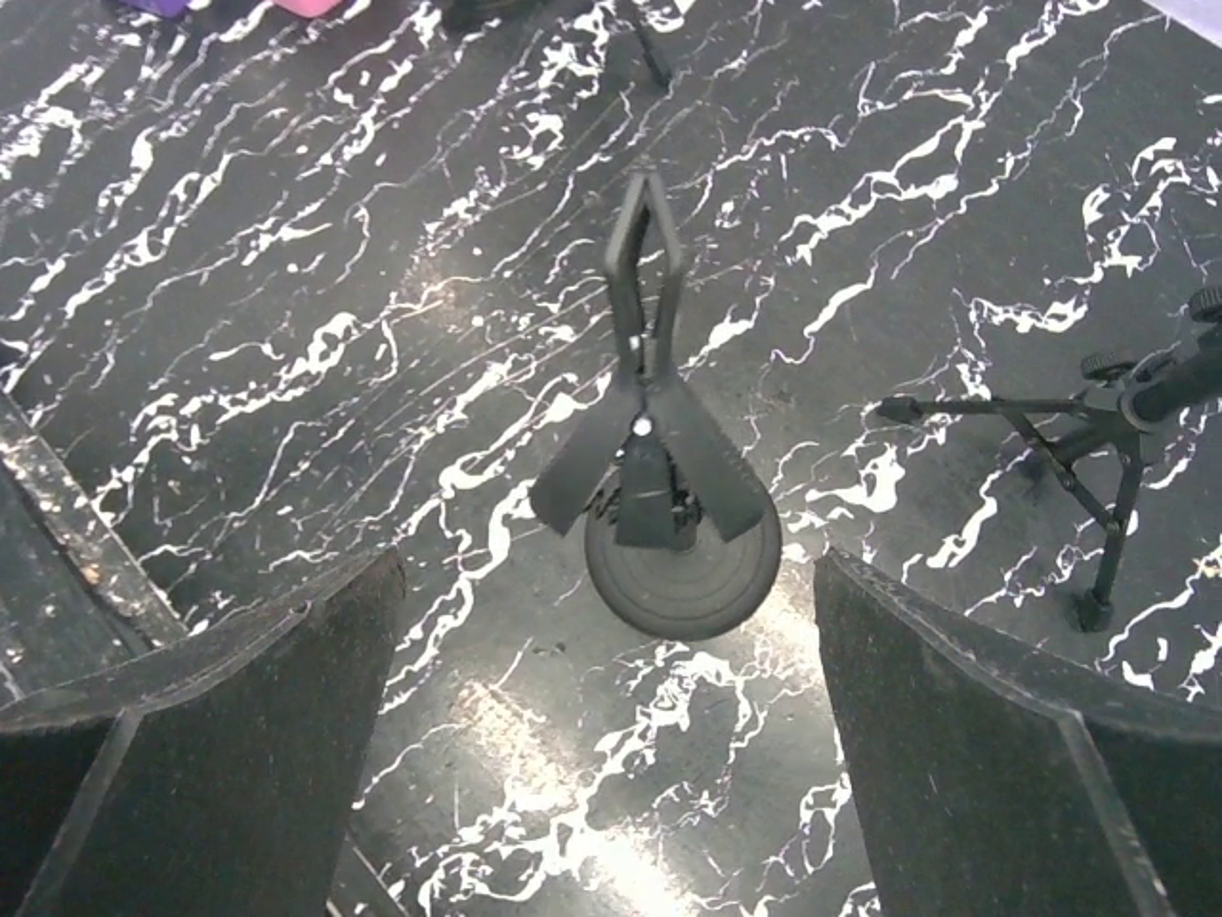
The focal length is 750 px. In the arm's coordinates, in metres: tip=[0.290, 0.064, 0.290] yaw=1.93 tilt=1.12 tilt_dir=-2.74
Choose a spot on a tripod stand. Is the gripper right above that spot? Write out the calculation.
Tripod stand: pixel (1131, 402)
Spot straight below the gripper: (658, 627)
Error right in the image ≈ 0.208 m
Error up in the image ≈ 0.088 m
Image right, in the arm's axes = (cos(yaw), sin(yaw)) = (cos(1.93), sin(1.93)) = (-0.352, 0.936)
Image up, in the arm's axes = (-sin(yaw), cos(yaw)) = (-0.936, -0.352)
Move = error right × image right + error up × image up = 0.208 × (-0.352, 0.936) + 0.088 × (-0.936, -0.352) = (-0.156, 0.164) m
Goal = tip + move = (0.290, 0.064) + (-0.156, 0.164) = (0.134, 0.228) m
Distance to move = √((-0.156)² + 0.164²) = 0.226 m
Lined up (within 0.02 m)? 0.226 ≥ 0.02, so no
